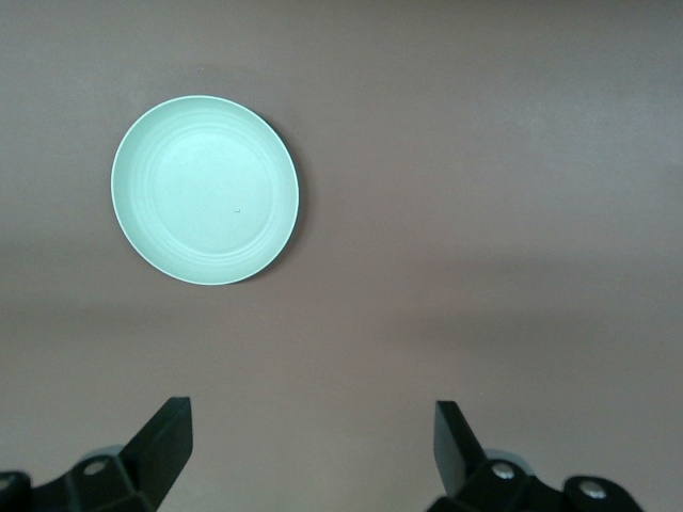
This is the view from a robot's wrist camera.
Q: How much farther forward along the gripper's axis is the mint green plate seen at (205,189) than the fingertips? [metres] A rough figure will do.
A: Roughly 0.36 metres.
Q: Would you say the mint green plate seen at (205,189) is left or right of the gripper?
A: Hmm, left.
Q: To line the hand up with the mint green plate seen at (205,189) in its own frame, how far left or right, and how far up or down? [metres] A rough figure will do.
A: Move 0.16 metres to the left and 0.10 metres up.
